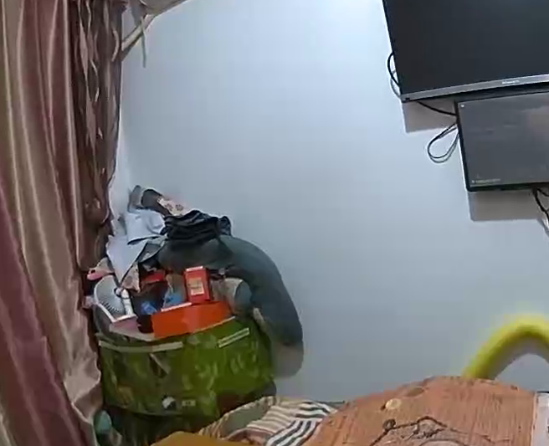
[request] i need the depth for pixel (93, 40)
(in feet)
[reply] 7.2
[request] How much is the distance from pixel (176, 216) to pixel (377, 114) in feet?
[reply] 3.0
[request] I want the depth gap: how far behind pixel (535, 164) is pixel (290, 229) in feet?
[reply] 1.9
